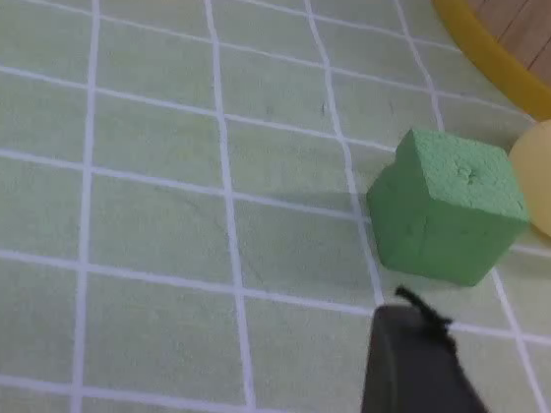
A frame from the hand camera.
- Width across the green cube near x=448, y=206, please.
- Roughly 0.052 m
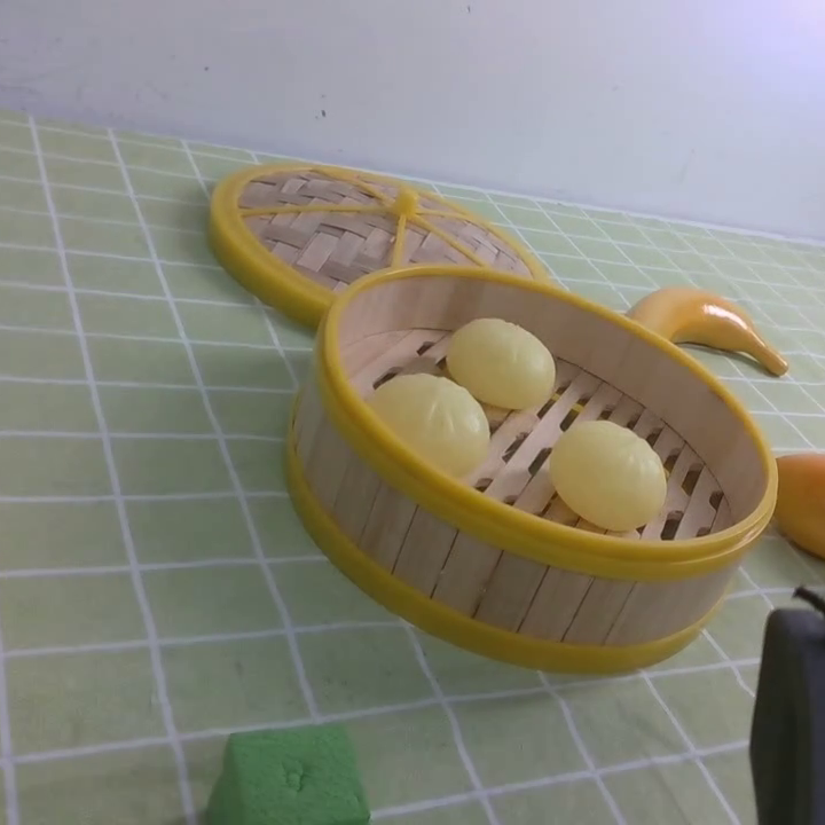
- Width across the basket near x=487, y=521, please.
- Roughly 0.189 m
